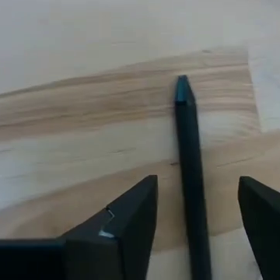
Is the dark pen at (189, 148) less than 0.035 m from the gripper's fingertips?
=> Yes.
